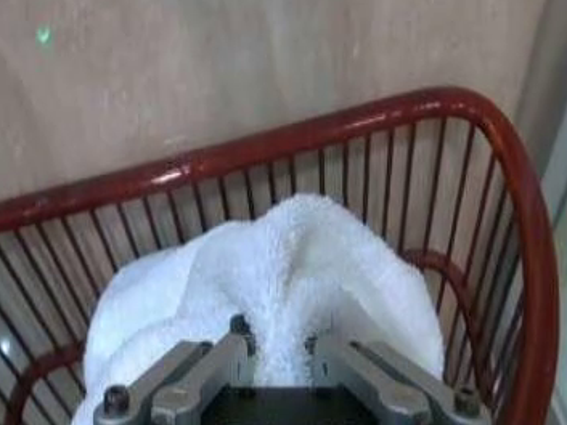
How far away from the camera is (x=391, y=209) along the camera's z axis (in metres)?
0.378

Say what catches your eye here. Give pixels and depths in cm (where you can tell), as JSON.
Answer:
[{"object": "reddish-brown ribbed hamper", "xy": [209, 167], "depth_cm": 33.3}, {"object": "towel", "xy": [288, 270]}]

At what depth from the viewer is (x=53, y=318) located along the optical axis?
0.379m

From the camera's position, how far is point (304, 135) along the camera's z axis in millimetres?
336

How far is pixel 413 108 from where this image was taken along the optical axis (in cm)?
34.2

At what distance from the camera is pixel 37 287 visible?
14.06 inches

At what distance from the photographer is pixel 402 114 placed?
0.341 metres

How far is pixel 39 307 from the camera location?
0.370 m

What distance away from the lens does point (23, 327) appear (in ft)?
1.252
